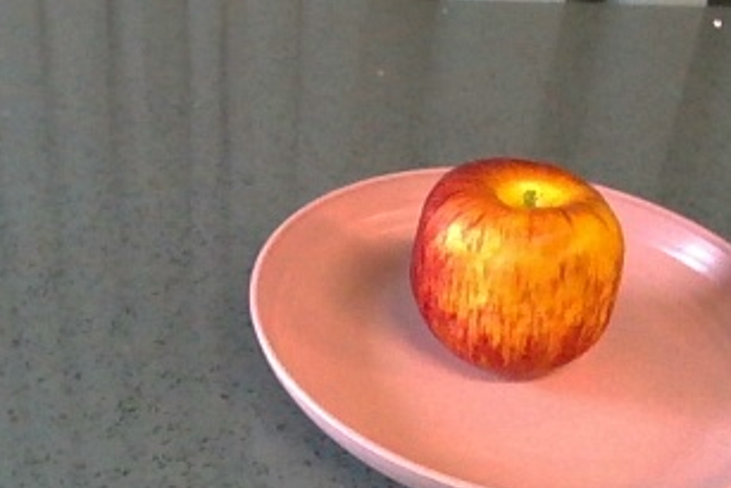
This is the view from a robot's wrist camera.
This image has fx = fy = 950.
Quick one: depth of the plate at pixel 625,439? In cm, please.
The plate at pixel 625,439 sits about 30.9 centimetres away.
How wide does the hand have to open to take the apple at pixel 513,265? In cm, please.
Around 6.8 centimetres across.
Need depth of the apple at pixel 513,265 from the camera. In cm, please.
The depth is 30.1 centimetres.
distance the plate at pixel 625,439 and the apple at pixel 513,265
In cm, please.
They're about 7.0 centimetres apart.
